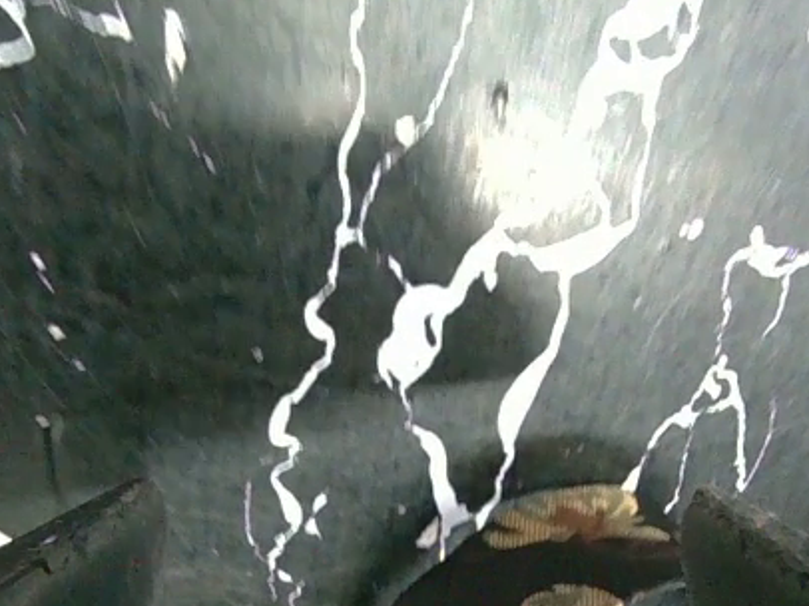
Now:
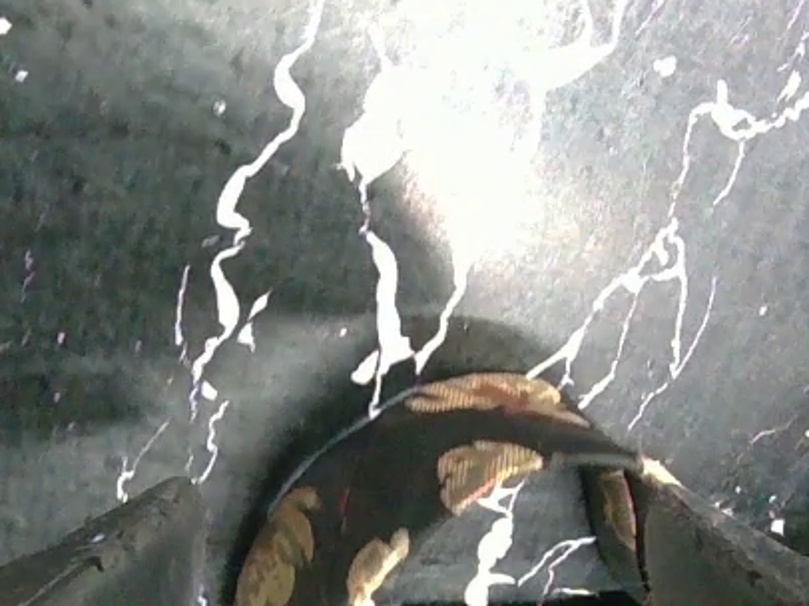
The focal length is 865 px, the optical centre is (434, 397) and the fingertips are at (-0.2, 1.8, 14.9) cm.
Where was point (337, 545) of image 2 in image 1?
out of view
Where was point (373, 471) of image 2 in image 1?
out of view
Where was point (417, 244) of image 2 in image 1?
[461, 427]
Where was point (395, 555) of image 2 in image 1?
out of view
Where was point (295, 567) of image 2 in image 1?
out of view
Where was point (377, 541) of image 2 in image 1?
out of view
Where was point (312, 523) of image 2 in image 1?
out of view
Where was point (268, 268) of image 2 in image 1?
[322, 472]
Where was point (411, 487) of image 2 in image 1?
out of view
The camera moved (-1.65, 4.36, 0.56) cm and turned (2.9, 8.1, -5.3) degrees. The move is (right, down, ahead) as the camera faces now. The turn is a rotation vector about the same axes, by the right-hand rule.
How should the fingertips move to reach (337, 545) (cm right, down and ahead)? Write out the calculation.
Match in image 1: out of view, so can't triangulate
Estimated depth ~ 16.6 cm
Right of the camera = (x - centre x) * depth / focal length = (337 - 434) * 16.6 / 865 = -1.9 cm
Down from the camera = (y - centre y) * depth / focal length = (545 - 397) * 16.6 / 865 = 2.8 cm
Offset = (right, down, depth) - fingertips = (-1.9, 2.8, 16.6) - (-0.2, 1.8, 14.9) = (-1.7, 1.0, 1.7) cm
Is that point where the fingertips would close? no
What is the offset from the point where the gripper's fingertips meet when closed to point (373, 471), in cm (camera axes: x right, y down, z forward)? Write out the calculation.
Match in image 1: out of view, so can't triangulate
Estimated depth ~ 16.8 cm
Right of the camera = (x - centre x) * depth / focal length = (373 - 434) * 16.8 / 865 = -1.2 cm
Down from the camera = (y - centre y) * depth / focal length = (471 - 397) * 16.8 / 865 = 1.4 cm
Offset = (right, down, depth) - fingertips = (-1.2, 1.4, 16.8) - (-0.2, 1.8, 14.9) = (-1.0, -0.4, 1.9) cm
Is that point where the fingertips would close? maybe
